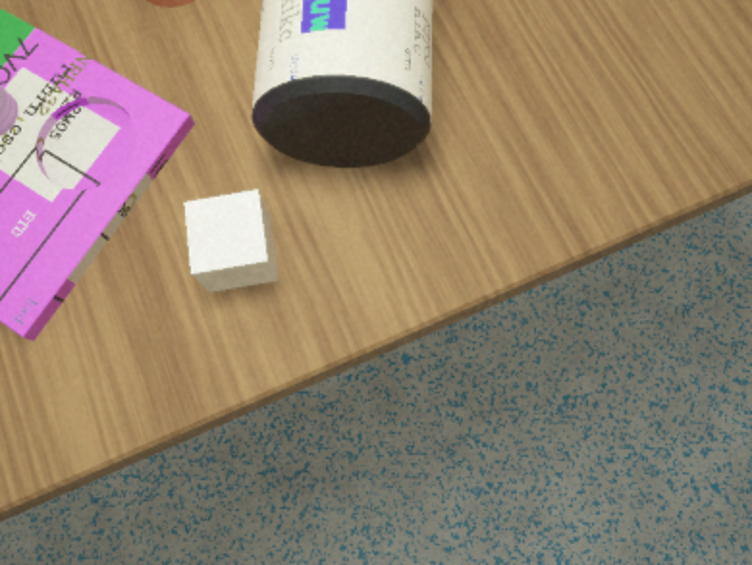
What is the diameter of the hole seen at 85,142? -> 4.9cm
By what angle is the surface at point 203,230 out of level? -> 0°
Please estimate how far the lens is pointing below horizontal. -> 75°
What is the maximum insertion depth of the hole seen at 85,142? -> 0.7cm
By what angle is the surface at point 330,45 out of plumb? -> 86°
